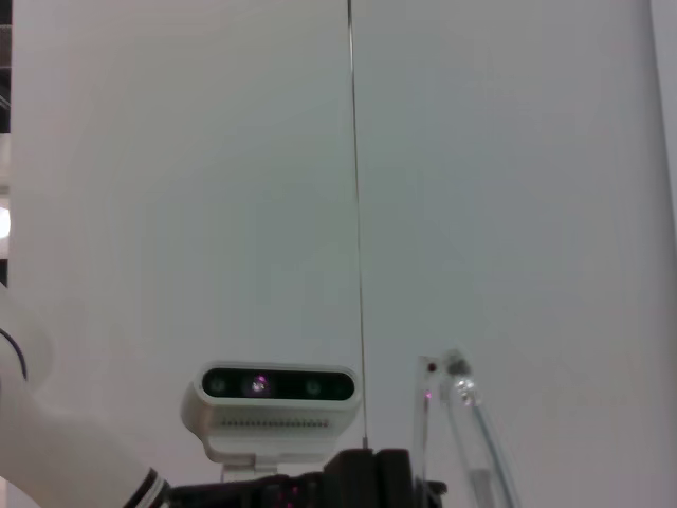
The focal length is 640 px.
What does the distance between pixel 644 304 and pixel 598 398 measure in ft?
0.377

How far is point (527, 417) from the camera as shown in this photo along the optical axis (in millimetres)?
690

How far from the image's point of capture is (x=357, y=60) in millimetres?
698

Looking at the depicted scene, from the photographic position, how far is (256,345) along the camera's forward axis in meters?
0.673

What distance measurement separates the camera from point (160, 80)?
68.7cm

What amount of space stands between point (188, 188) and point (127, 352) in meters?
0.181

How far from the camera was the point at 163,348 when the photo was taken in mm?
666

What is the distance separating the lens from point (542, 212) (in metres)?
0.704

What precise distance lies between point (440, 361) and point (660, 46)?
425 millimetres

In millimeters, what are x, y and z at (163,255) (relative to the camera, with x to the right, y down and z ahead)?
(-191, 0, 674)

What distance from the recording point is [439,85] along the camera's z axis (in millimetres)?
701

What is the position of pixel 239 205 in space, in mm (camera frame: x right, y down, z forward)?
(-113, -53, 682)

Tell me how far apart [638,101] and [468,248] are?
0.255m

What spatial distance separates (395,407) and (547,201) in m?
0.279

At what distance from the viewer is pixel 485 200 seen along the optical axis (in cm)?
70.0

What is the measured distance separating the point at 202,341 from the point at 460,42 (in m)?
0.425

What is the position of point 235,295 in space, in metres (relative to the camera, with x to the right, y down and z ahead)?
(-0.116, 0.042, 0.675)

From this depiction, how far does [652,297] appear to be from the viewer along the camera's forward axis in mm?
706
